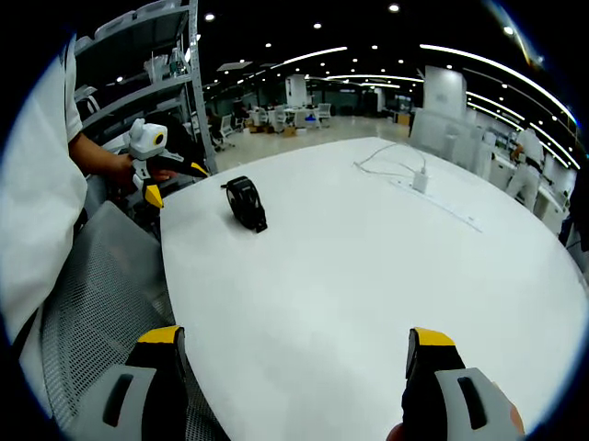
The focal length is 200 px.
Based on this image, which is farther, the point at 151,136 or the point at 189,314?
the point at 151,136

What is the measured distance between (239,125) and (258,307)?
202.48 inches

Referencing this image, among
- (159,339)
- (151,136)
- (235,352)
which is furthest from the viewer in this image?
(151,136)

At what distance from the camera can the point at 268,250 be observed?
0.997 ft

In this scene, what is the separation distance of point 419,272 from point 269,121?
15.206 feet

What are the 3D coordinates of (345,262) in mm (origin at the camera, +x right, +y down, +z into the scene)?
(72, 43, 278)

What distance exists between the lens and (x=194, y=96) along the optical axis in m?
0.747

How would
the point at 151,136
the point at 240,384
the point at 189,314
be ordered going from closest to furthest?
the point at 240,384 < the point at 189,314 < the point at 151,136

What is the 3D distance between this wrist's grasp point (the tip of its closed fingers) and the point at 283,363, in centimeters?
9.1

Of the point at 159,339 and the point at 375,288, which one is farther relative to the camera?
the point at 375,288

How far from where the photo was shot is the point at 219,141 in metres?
3.690

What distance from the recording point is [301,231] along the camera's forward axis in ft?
1.106

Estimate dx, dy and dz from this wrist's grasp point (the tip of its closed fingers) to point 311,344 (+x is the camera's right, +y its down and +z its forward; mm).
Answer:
(12, 61, 63)

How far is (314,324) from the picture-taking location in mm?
207

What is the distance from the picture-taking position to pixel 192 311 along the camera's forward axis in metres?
0.218

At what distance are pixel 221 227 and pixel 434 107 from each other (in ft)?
14.845

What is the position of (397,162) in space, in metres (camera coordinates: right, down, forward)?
(0.367, -0.259, 0.612)

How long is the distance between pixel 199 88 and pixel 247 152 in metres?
2.405

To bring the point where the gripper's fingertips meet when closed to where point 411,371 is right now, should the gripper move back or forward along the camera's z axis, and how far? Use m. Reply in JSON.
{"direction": "back", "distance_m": 0.058}

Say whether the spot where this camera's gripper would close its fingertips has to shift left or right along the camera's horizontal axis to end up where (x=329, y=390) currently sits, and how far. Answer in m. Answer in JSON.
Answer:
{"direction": "right", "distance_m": 0.028}

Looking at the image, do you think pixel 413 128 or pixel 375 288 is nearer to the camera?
pixel 375 288

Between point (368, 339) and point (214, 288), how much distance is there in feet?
0.686

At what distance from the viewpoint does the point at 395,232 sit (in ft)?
1.059

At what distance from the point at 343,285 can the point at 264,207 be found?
23.6 centimetres

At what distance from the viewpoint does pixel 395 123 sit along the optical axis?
4.323m

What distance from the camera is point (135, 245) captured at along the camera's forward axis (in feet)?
0.933

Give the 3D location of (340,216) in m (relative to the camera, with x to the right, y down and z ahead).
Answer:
(0.084, -0.032, 0.365)
